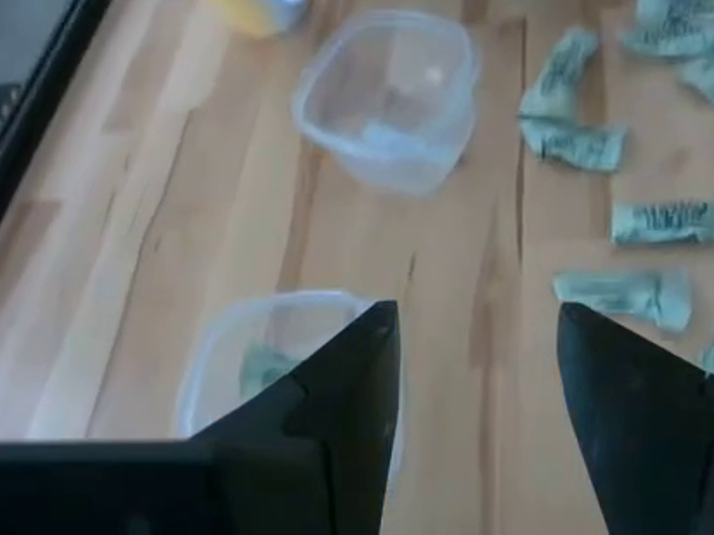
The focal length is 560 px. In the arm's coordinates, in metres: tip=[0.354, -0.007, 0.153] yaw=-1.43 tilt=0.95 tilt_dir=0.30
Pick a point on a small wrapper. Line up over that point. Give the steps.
Small wrapper: at (692, 220)
Where the gripper would land: (535, 466)
Gap right in the picture ≈ 0.081 m
Gap up in the picture ≈ 0.097 m
Picture right, in the arm's axes = (cos(yaw), sin(yaw)) = (cos(-1.43), sin(-1.43)) = (0.140, -0.990)
Picture up, in the arm's axes = (-sin(yaw), cos(yaw)) = (0.990, 0.140)
Move = gap right × picture right + gap up × picture up = 0.081 × (0.140, -0.990) + 0.097 × (0.990, 0.140) = (0.107, -0.067) m
Target = tip + move = (0.354, -0.007) + (0.107, -0.067) = (0.461, -0.074) m
Distance to move = √(0.107² + (-0.067)²) = 0.126 m
Lined up already (within 0.02 m)? 0.126 ≥ 0.02, so no
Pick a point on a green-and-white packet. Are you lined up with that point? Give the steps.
Green-and-white packet: at (645, 293)
Where the gripper would land: (535, 466)
Gap right in the picture ≈ 0.056 m
Gap up in the picture ≈ 0.066 m
Picture right, in the arm's axes = (cos(yaw), sin(yaw)) = (cos(-1.43), sin(-1.43)) = (0.140, -0.990)
Picture up, in the arm's axes = (-sin(yaw), cos(yaw)) = (0.990, 0.140)
Move = gap right × picture right + gap up × picture up = 0.056 × (0.140, -0.990) + 0.066 × (0.990, 0.140) = (0.073, -0.046) m
Target = tip + move = (0.354, -0.007) + (0.073, -0.046) = (0.427, -0.053) m
Distance to move = √(0.073² + (-0.046)²) = 0.086 m
Lined up (within 0.02 m)? 0.086 ≥ 0.02, so no
